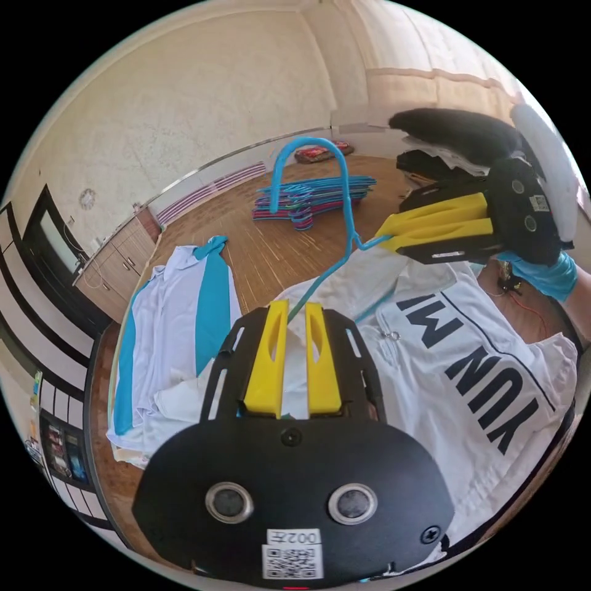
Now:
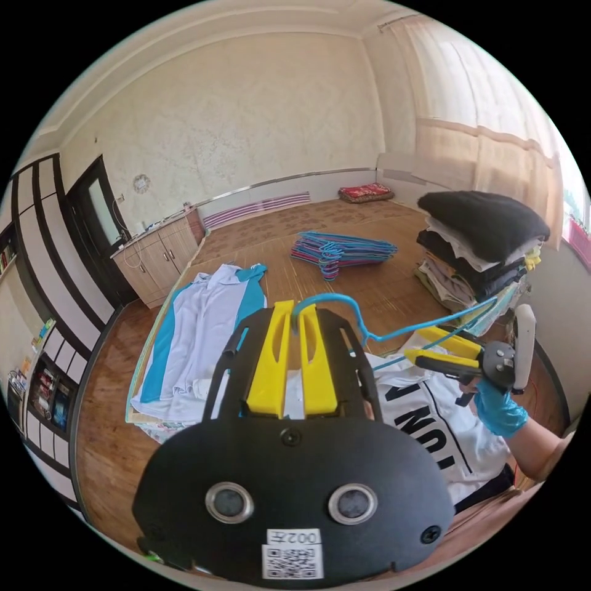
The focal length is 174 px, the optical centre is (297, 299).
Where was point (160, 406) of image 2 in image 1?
[136, 436]
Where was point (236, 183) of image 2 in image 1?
[182, 169]
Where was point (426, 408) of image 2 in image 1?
[481, 349]
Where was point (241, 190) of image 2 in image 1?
[190, 175]
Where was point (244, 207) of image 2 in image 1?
[196, 192]
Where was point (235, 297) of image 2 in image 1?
[194, 279]
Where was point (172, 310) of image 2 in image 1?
[131, 316]
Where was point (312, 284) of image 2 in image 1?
[283, 238]
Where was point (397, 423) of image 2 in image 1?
[454, 383]
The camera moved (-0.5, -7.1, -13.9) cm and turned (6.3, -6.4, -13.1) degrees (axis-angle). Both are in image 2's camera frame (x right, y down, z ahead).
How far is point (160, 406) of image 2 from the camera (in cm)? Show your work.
In image 1: (136, 436)
Lens distortion: too large to triangulate
Depth ≈ 36.1 cm
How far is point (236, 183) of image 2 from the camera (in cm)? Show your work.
In image 1: (182, 169)
Lens distortion: too large to triangulate
Depth ≈ 157.1 cm
